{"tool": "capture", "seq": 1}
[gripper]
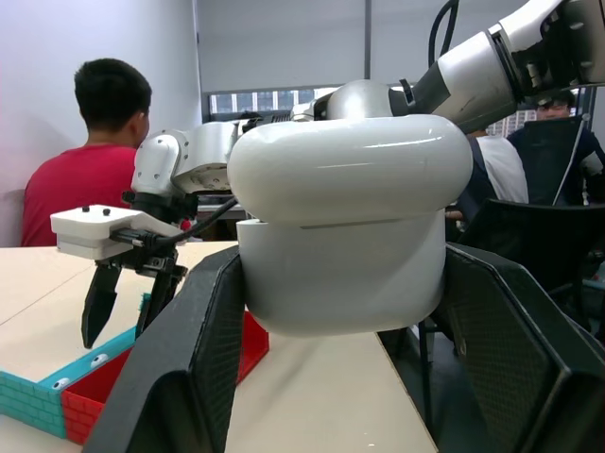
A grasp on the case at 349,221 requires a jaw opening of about 4.9cm.
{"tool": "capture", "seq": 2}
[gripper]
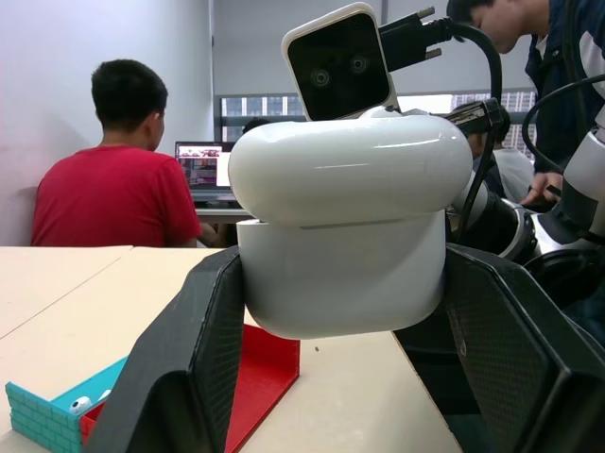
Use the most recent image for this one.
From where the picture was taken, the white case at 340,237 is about 8.5cm away.
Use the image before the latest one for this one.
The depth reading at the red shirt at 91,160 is 90.3cm.
